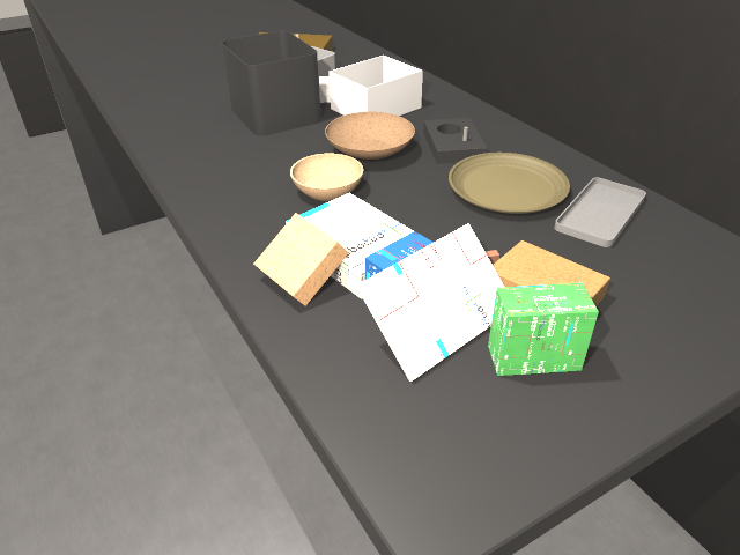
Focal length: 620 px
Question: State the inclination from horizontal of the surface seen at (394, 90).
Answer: 90 deg

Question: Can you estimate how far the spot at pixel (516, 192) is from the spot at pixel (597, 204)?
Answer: 101 mm

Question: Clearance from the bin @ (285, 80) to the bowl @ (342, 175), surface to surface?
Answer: 149 mm

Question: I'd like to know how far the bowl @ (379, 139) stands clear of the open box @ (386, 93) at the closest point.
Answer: 19 mm

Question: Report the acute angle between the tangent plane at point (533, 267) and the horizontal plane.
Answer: 0 deg

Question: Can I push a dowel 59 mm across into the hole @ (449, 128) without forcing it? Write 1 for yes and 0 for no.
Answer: 0

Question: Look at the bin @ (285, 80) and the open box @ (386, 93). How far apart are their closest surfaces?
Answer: 31 mm

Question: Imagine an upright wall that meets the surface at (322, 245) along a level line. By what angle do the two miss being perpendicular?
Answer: 33 deg

